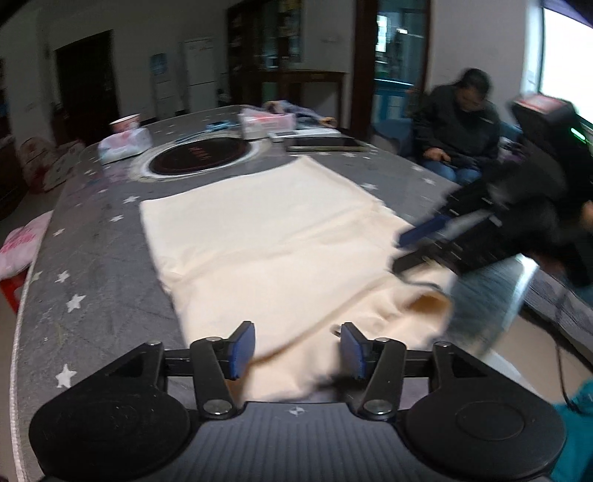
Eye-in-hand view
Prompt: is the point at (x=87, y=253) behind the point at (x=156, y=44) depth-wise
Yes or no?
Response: no

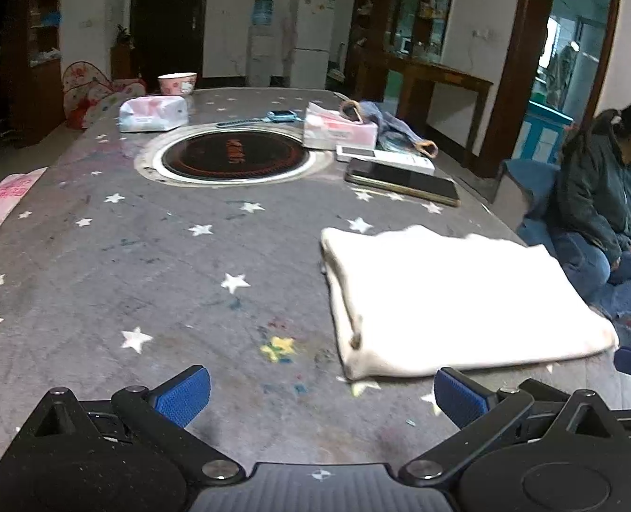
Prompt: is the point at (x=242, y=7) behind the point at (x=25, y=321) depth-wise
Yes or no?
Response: yes

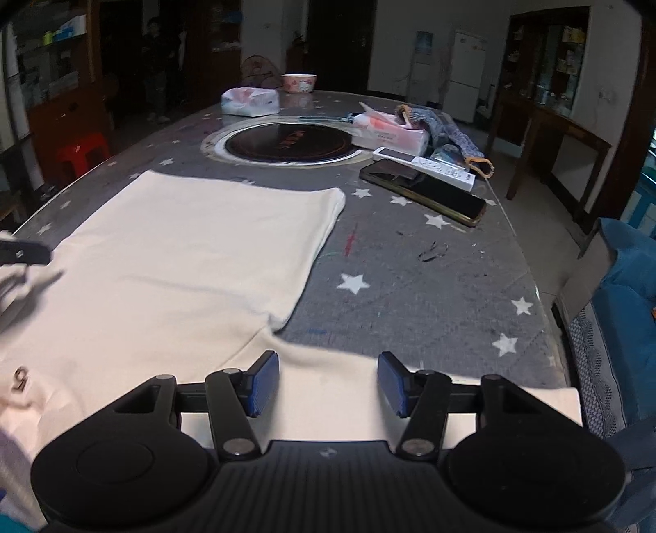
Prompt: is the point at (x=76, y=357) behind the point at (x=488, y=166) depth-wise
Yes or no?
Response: no

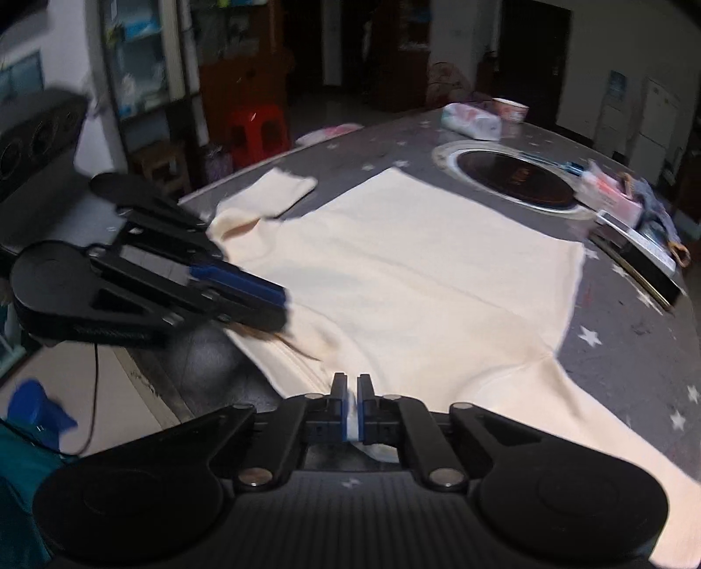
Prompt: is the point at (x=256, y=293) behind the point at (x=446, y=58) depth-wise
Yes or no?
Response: no

